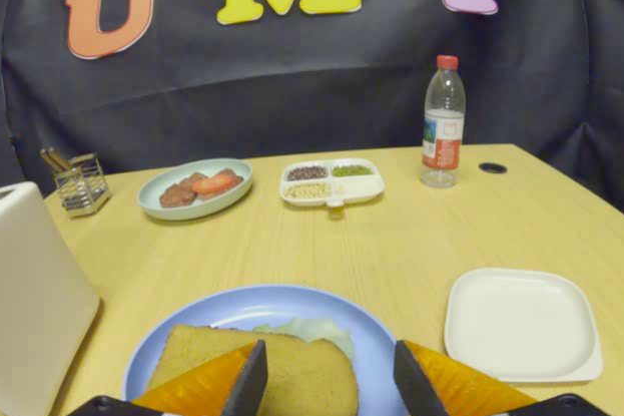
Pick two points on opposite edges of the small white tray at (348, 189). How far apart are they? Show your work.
True size: about 16.6 cm
Edges: (278, 188), (382, 178)
Size in pixels = sqrt((382 - 278)^2 + (188 - 178)^2) = 104 px
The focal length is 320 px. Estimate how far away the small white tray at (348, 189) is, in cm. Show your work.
Distance = focal length * true size / size in pixels = 320 * 16.6 / 104 = 51.1 cm
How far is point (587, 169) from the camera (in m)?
0.809
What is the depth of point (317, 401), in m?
0.146
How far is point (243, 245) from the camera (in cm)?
38.2
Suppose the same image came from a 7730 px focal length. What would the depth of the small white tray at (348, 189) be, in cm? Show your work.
Distance = focal length * true size / size in pixels = 7730 * 16.6 / 104 = 1233.8 cm
